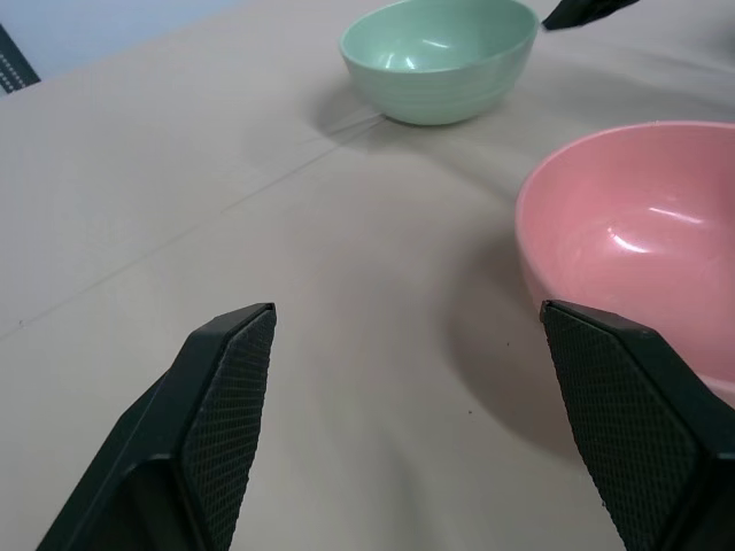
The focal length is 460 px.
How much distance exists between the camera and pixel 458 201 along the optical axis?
0.284 metres

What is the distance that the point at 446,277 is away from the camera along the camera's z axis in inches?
9.53

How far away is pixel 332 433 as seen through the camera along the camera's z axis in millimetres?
194

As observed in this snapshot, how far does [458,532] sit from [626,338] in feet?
0.394

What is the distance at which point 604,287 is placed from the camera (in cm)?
21.7

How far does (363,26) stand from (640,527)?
385mm

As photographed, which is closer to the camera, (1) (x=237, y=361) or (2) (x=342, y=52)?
(1) (x=237, y=361)

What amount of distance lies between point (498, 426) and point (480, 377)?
0.078 feet

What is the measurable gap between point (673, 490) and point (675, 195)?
0.214 m

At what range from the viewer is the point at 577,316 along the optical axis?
0.087 meters

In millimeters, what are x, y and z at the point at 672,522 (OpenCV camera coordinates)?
(42, 34, 61)

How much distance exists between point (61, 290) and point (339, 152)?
0.216 m

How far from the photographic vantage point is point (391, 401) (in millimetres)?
200

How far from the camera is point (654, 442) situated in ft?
0.208

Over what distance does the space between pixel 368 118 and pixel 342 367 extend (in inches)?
9.36

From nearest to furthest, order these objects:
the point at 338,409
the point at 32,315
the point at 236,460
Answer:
the point at 236,460
the point at 338,409
the point at 32,315

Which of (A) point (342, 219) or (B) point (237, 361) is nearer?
(B) point (237, 361)

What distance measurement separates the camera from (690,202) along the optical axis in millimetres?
224

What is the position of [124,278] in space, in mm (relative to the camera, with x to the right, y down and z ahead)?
(-157, 1, 291)

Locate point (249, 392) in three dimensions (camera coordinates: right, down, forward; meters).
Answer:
(-0.021, 0.021, 0.080)

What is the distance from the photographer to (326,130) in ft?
1.230

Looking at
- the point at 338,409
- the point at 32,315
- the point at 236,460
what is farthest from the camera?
the point at 32,315

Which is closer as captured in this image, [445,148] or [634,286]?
[634,286]
